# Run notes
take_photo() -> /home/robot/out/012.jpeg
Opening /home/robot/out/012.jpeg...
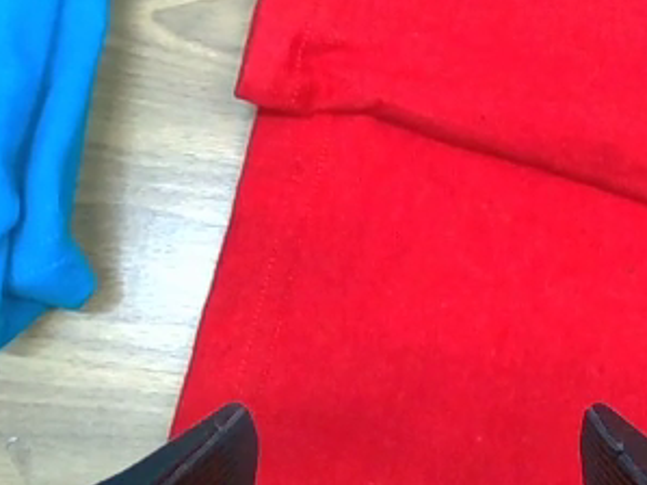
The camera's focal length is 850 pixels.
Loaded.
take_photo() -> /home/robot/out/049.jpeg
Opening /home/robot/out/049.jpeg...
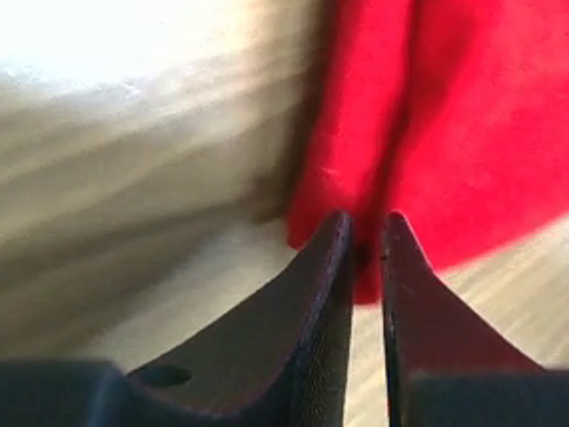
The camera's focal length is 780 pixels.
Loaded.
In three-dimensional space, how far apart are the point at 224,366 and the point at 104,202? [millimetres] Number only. 56
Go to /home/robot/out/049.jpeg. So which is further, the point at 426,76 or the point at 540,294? point at 540,294
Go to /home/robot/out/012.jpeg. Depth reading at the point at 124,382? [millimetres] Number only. 249
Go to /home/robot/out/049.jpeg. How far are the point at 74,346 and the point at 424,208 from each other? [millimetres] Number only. 71
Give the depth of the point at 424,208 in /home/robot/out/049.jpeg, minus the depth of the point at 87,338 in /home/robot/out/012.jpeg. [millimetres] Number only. -90
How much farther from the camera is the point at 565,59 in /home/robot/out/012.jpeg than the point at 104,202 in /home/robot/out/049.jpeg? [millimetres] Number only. 116
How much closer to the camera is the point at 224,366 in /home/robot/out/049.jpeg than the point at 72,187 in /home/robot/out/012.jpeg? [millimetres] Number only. 163
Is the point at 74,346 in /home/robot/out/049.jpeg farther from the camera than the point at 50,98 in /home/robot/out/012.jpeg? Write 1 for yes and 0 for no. 0
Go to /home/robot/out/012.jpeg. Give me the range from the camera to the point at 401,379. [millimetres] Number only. 243
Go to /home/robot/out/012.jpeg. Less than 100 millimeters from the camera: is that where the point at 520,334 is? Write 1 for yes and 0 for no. 0
